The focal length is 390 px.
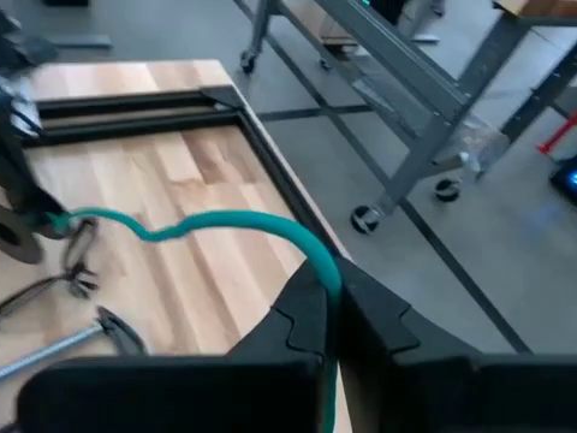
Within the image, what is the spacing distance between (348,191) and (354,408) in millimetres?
1750

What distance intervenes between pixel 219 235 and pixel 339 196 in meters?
1.31

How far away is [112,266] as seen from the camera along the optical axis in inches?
16.96

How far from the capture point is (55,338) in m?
0.37

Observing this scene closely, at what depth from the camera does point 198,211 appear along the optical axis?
0.51 m

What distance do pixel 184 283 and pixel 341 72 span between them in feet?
4.61

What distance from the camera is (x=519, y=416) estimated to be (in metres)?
0.04

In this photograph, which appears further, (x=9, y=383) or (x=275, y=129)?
(x=275, y=129)

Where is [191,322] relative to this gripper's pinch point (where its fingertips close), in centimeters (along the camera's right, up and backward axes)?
(-11.4, -9.6, -30.5)

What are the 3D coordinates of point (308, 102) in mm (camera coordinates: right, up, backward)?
(113, 648, -2207)

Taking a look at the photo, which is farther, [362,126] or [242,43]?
[242,43]

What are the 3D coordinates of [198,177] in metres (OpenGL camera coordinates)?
(-0.127, 0.055, -0.548)

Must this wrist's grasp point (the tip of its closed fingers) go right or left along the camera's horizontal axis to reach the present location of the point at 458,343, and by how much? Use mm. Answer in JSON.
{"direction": "right", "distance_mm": 17}

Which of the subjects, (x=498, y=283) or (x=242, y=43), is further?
(x=242, y=43)

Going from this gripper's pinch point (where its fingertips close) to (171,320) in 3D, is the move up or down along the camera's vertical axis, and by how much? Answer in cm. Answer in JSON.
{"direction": "down", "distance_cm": 9.2}

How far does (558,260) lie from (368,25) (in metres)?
1.50

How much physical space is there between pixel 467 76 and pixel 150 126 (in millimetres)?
935

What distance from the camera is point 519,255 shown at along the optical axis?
6.127 feet

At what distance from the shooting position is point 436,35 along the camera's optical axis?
11.265 ft

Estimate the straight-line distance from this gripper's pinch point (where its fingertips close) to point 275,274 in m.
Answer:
0.38

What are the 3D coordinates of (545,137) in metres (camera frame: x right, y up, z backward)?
(1.841, 0.565, -2.755)

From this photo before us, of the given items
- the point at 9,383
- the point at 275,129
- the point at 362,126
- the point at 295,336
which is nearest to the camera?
the point at 295,336

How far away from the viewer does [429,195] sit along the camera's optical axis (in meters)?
1.97

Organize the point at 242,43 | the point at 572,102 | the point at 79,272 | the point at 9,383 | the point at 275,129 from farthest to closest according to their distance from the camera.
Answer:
the point at 572,102 → the point at 242,43 → the point at 275,129 → the point at 79,272 → the point at 9,383

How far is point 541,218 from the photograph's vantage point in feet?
6.94

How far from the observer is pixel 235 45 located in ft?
7.91

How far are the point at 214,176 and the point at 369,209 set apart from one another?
113.0cm
